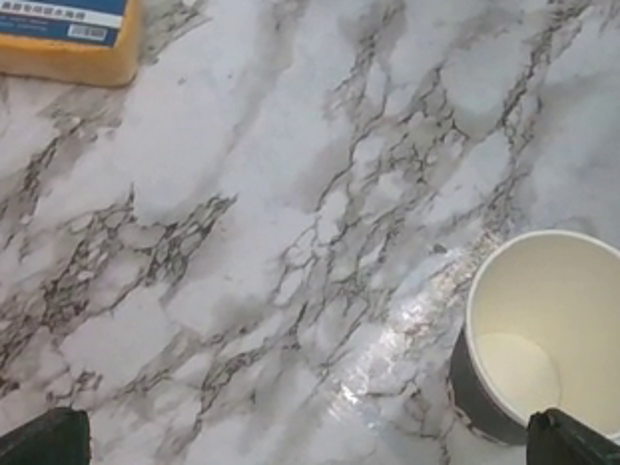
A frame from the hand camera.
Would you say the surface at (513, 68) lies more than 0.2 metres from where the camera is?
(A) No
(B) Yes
(B) Yes
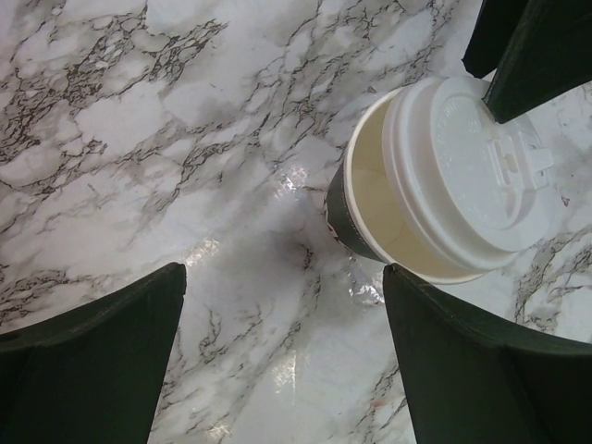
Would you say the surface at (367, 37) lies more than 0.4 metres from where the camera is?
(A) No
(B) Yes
(A) No
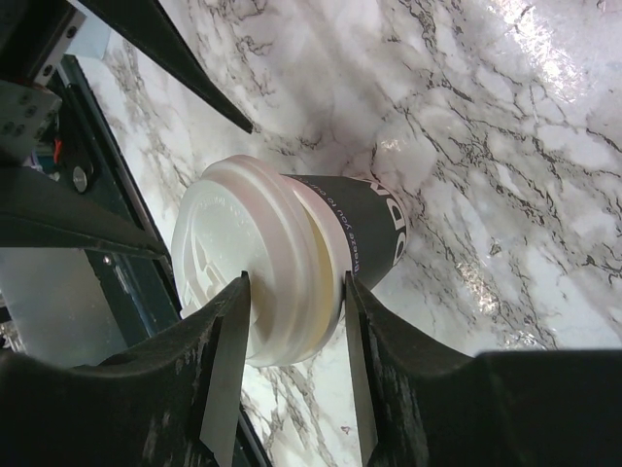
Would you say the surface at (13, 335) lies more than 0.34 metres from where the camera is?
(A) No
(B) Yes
(B) Yes
